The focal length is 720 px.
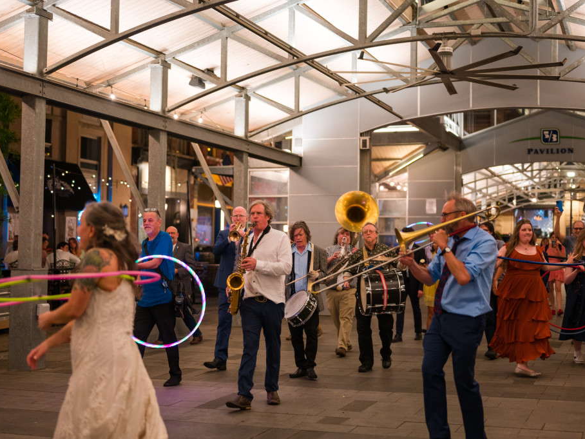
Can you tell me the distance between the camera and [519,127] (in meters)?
24.3

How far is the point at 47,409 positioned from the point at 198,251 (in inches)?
808

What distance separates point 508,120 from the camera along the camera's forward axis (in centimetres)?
2469

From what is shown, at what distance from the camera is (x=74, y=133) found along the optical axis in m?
23.2

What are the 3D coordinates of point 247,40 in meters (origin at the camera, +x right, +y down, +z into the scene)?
(-0.83, -3.27, 13.23)

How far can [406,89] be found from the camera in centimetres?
1863

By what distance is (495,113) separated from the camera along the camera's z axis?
83.6 feet

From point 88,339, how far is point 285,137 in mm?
15990

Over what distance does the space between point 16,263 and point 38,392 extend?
641 centimetres

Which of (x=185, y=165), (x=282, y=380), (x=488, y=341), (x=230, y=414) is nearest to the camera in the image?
(x=230, y=414)

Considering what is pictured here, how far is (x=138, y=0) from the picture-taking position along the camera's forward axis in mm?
10875

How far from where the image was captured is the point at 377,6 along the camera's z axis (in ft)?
48.6

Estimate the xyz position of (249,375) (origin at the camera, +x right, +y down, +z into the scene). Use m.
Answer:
(-0.40, 1.45, 6.70)

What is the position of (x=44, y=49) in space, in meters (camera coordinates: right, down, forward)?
(-3.21, -2.19, 9.32)

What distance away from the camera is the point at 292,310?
8.66m

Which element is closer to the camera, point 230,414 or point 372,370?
point 230,414

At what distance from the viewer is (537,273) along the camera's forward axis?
8789mm

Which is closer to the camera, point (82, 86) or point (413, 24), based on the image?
point (82, 86)

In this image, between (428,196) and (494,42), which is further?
(428,196)

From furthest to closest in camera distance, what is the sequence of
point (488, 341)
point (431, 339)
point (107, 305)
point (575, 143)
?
point (575, 143), point (488, 341), point (431, 339), point (107, 305)

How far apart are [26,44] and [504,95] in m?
12.6

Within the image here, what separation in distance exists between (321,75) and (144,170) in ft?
39.1

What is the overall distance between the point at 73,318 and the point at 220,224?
29.9 metres
